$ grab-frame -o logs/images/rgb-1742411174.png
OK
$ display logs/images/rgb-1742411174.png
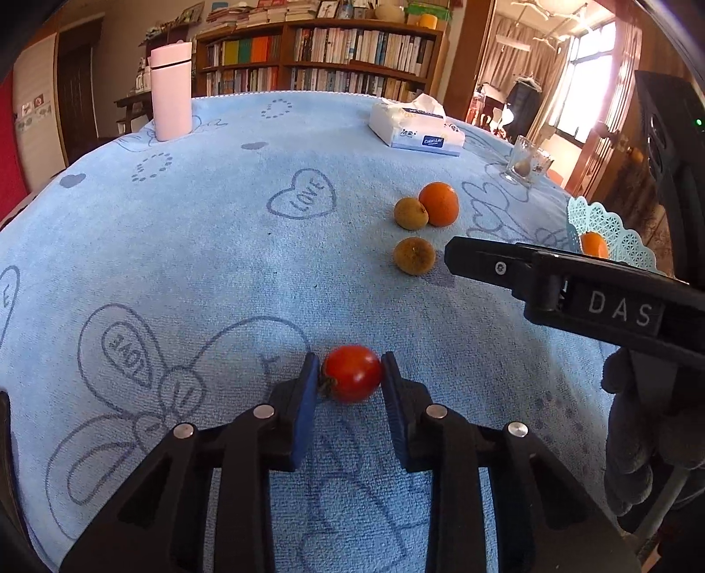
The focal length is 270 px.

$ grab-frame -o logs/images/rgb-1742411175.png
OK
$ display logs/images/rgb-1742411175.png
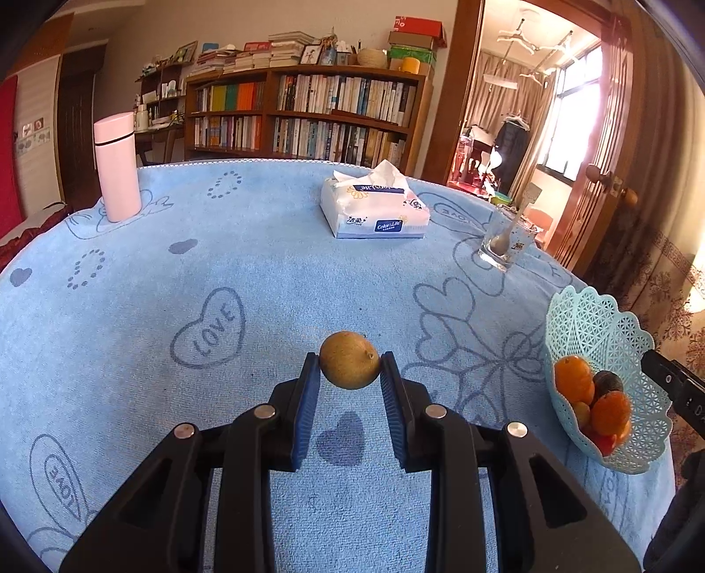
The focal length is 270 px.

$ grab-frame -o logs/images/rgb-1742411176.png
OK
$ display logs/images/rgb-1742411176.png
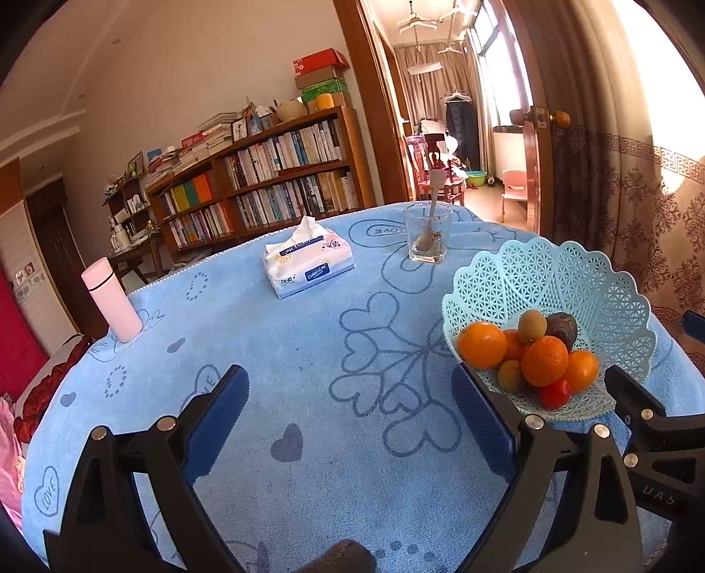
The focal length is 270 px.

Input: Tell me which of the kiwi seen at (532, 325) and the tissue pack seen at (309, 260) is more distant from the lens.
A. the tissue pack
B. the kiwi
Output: A
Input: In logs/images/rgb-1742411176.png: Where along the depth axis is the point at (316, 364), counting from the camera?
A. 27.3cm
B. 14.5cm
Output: A
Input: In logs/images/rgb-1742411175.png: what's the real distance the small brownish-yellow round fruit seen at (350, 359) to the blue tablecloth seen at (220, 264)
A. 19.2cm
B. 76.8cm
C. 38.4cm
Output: A
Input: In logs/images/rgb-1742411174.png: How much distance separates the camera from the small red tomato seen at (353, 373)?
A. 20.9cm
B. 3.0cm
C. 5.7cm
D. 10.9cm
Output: D
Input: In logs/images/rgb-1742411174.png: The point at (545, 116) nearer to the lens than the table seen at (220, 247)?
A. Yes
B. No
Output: B
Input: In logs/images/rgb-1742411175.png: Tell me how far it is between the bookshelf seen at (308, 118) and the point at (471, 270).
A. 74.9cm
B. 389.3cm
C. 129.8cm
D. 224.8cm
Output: C
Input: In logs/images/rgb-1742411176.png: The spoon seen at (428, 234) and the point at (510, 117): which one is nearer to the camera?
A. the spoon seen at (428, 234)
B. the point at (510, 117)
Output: A
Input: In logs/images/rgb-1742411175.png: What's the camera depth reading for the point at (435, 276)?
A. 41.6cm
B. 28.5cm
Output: B
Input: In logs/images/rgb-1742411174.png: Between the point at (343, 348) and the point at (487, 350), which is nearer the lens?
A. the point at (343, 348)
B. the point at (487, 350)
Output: A
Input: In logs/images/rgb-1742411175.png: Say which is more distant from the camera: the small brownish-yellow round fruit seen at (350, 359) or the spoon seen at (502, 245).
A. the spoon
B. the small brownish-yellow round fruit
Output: A
